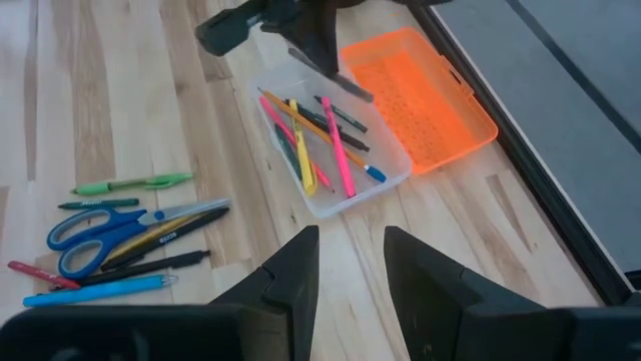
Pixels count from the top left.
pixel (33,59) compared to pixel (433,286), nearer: pixel (433,286)
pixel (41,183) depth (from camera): 38.5 centimeters
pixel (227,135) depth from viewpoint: 42.7 centimeters
